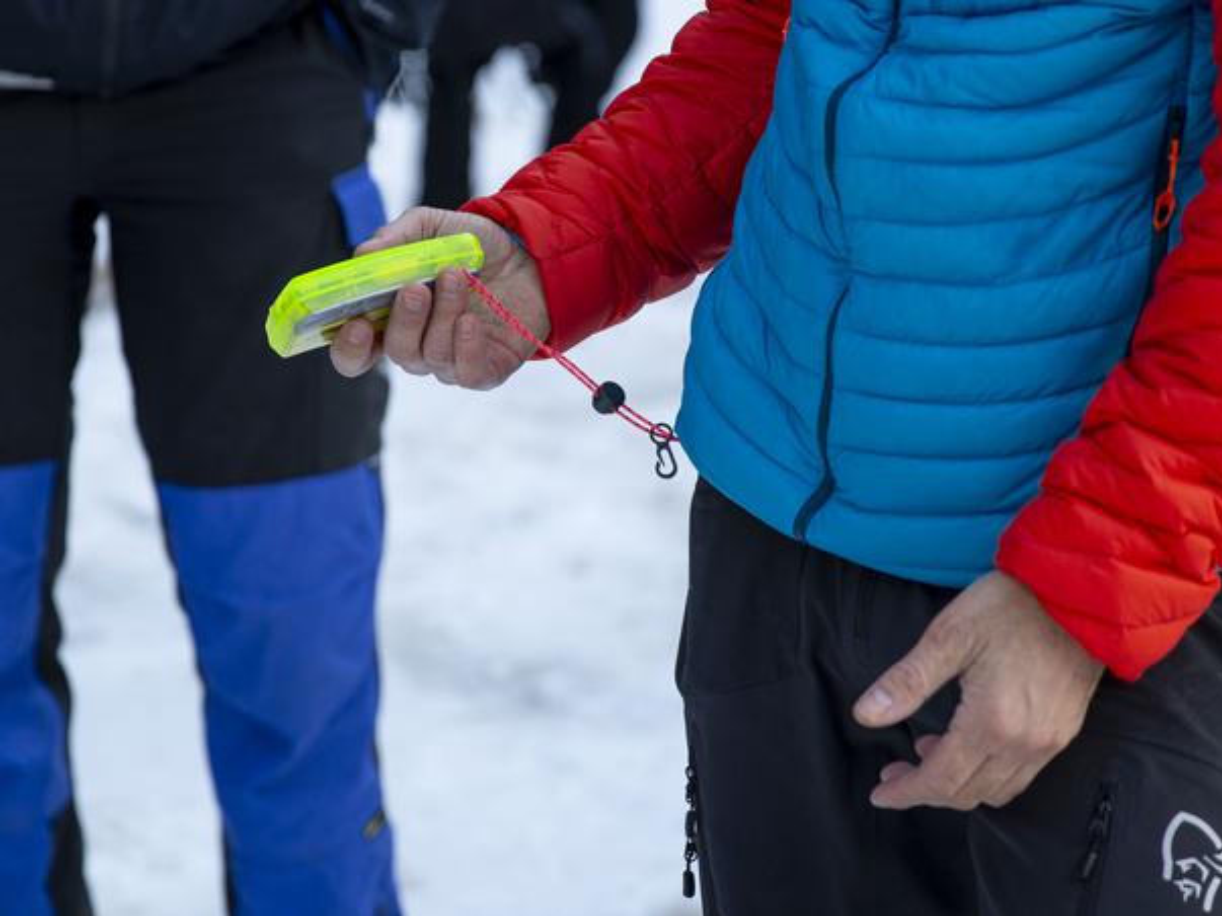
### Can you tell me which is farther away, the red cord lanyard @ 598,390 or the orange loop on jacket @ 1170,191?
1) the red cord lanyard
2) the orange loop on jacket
1

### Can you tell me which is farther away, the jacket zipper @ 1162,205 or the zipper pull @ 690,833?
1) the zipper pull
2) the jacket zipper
1

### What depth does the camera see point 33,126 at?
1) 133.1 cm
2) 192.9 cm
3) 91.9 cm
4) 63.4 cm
2

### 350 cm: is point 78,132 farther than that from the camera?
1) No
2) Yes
1

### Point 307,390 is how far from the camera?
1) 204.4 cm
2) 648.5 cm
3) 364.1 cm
1

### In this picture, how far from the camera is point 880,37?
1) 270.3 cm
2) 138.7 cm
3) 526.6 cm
2

